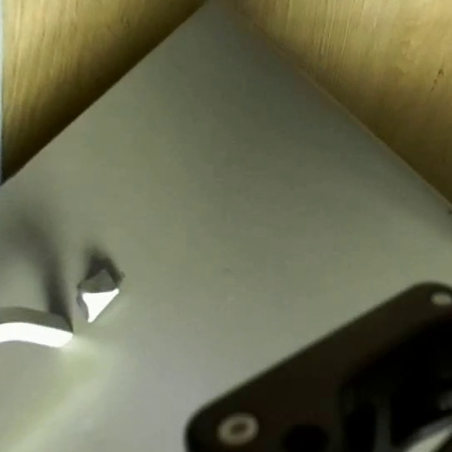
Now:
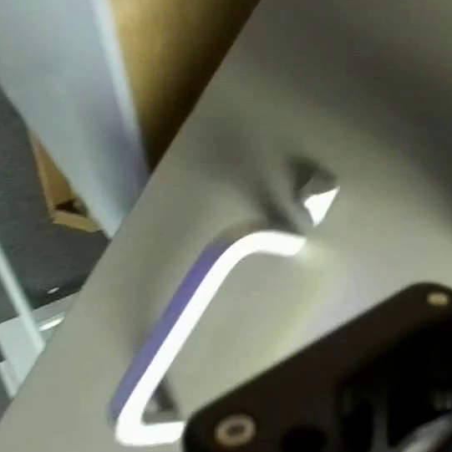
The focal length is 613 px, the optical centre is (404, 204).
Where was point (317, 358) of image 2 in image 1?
on the gripper
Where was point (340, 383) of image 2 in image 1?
on the gripper
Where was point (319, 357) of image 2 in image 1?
on the gripper
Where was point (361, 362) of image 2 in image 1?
on the gripper
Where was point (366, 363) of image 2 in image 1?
on the gripper
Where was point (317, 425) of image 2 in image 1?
on the gripper
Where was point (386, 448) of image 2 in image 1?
on the gripper
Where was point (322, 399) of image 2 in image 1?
on the gripper
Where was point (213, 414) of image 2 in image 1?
on the gripper
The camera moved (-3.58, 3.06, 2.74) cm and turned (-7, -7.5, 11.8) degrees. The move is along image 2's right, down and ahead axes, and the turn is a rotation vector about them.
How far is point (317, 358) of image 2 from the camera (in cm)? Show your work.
Match in image 1: it moves with the camera, so can't triangulate
Depth ≈ 9.9 cm
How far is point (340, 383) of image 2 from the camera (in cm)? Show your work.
Match in image 1: it moves with the camera, so can't triangulate
Depth ≈ 9.4 cm
